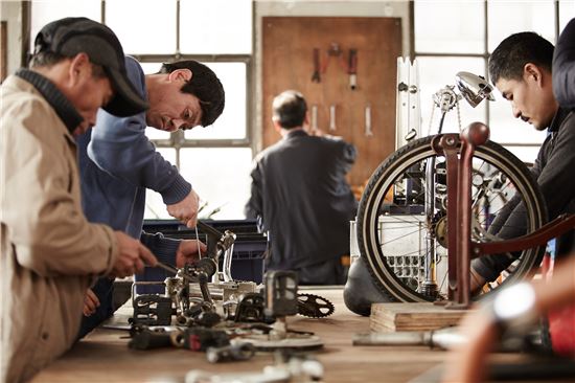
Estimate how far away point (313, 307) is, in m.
2.420
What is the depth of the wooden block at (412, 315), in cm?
193.5
